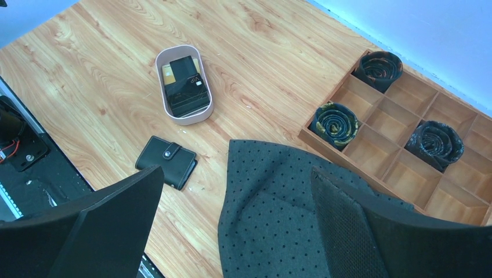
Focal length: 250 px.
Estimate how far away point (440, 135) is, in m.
0.476
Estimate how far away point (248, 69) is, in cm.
60.4
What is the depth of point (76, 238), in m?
0.074
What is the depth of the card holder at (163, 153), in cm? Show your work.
Actual size ~ 11.0 cm
Edge pixels: (143, 149), (190, 173)
Size in the image = sqrt((190 - 143)**2 + (173 - 149)**2) = 53 px
Distance from the camera = focal length * actual size / size in the image = 250 * 11.0 / 53 = 51.9 cm
